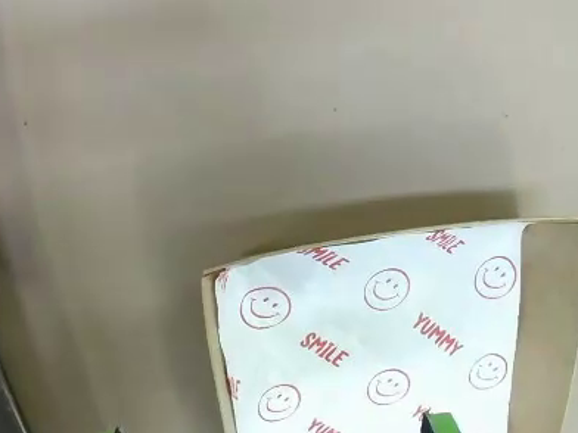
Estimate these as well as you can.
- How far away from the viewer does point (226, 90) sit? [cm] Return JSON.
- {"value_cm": 17.0}
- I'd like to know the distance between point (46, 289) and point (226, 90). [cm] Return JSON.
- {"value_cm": 9.6}
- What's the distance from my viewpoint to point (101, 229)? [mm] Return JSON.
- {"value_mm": 177}
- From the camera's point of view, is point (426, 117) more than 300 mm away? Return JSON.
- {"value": false}
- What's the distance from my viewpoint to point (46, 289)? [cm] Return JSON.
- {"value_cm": 18.0}
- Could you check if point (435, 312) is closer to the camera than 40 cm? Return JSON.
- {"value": true}
